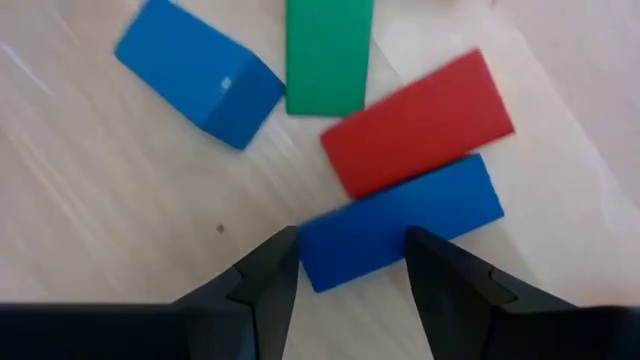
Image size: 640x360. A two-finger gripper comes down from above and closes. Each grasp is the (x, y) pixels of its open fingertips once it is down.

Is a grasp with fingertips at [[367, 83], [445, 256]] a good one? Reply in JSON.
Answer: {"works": true}

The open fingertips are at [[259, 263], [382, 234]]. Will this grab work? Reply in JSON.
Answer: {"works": false, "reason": "finger_hits_object"}

